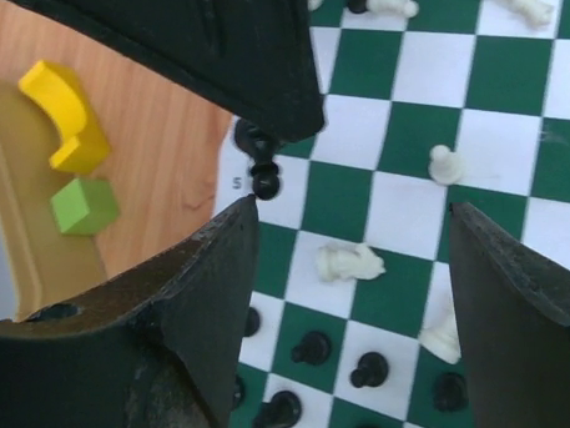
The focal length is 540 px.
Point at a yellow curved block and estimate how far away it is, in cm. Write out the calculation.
Position in the image: (50, 82)
Edges: (38, 61), (88, 173)
Size in the image = √((88 - 38)² + (173 - 61)²) = 123 px
True size ≈ 8.1 cm
Depth = focal length × true size / size in the image = 540 × 8.1 / 123 = 35.6 cm
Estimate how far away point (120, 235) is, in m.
0.33
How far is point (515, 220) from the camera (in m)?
0.24
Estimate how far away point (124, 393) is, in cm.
6.0
